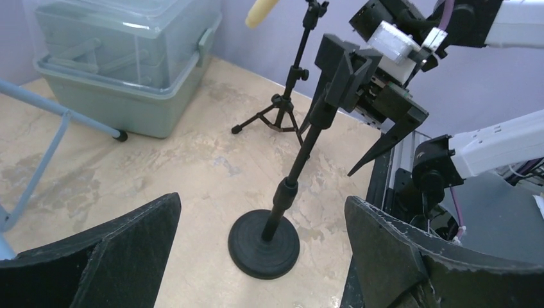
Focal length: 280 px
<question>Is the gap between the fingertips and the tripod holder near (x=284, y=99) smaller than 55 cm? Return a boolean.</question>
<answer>True</answer>
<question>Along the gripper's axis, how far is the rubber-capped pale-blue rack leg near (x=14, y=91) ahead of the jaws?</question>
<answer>That'd be 15.4 cm.</answer>
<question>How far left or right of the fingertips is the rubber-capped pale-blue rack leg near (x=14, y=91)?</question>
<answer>Should be 25.9 cm left.</answer>
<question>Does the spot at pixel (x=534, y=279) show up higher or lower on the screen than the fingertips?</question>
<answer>The spot at pixel (x=534, y=279) is lower in the shot.</answer>
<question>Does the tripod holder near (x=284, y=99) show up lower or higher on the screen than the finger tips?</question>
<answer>In the image, the tripod holder near (x=284, y=99) appears higher than the finger tips.</answer>
